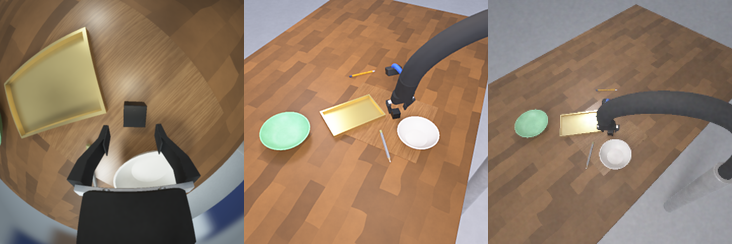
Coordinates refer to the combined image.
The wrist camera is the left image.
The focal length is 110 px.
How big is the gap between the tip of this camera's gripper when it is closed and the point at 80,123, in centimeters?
9.1

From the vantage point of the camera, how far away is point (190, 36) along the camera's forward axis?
11.4 centimetres

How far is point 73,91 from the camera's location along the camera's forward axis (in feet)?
0.50

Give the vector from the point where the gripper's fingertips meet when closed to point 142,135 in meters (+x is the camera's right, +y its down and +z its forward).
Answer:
(0.021, 0.013, 0.051)

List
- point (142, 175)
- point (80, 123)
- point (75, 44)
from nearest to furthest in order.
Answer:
point (75, 44) < point (80, 123) < point (142, 175)

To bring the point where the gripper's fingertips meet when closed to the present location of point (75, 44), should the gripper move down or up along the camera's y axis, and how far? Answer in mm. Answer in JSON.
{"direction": "up", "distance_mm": 118}

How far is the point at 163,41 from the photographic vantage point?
122 millimetres

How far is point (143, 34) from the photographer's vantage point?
0.398 ft

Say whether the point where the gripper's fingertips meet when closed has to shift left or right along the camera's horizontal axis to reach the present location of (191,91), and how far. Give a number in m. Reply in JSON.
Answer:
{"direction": "right", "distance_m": 0.093}

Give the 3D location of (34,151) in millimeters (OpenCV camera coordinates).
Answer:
(-207, 68, 206)

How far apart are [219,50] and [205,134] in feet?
0.53

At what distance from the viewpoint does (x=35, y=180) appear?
253mm

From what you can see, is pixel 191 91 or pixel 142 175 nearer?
pixel 191 91

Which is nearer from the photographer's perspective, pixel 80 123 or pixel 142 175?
pixel 80 123

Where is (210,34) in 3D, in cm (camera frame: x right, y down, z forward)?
(14.4, -15.1, 10.6)

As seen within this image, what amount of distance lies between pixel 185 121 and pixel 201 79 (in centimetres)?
7.5

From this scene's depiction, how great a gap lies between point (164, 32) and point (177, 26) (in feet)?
0.10

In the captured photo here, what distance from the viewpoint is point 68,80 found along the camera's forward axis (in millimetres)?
146

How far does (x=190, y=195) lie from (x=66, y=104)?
2.71 metres

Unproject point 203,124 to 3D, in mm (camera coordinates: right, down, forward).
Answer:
(142, 4, 163)

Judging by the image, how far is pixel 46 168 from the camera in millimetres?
223

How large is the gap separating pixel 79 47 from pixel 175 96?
0.516 feet

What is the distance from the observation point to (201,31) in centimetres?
10.7

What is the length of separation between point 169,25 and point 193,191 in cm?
258.8

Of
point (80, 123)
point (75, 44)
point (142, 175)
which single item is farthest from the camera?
point (142, 175)

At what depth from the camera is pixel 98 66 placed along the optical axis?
5.55 inches
